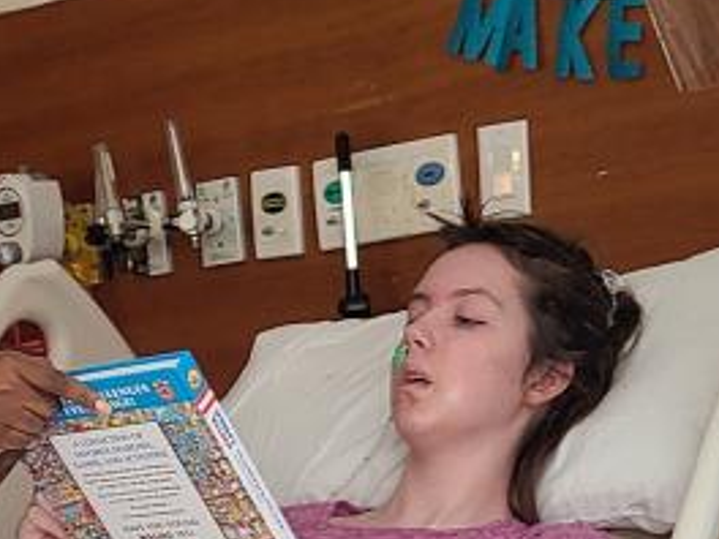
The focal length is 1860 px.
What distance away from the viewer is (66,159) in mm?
3162

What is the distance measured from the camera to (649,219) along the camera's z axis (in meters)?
2.62

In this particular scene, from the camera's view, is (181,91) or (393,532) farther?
(181,91)

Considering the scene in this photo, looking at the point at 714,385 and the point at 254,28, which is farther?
the point at 254,28

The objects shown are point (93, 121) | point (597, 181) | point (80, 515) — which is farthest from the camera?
point (93, 121)

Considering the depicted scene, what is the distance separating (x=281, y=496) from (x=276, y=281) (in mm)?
495

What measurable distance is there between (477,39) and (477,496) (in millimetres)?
735

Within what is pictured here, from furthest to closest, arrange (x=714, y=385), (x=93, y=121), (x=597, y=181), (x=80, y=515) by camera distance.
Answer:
(x=93, y=121) → (x=597, y=181) → (x=714, y=385) → (x=80, y=515)

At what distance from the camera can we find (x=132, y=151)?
122 inches

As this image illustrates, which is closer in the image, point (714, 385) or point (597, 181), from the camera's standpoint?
point (714, 385)

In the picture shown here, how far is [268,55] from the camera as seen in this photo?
293cm

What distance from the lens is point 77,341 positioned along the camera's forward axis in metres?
2.72

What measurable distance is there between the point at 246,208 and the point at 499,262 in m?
0.68

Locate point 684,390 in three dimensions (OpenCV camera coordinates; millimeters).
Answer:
(383, 142, 2260)

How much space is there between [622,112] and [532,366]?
17.9 inches

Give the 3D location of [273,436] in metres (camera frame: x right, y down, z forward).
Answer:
(-0.12, 0.23, 2.57)

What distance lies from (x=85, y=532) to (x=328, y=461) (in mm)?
656

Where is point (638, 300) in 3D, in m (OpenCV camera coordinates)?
(0.35, 0.04, 2.42)

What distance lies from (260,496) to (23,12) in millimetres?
1770

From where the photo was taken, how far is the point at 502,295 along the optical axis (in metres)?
2.36

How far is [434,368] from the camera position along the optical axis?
232cm

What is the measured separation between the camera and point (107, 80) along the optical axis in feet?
10.2

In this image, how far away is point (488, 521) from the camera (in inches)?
90.2
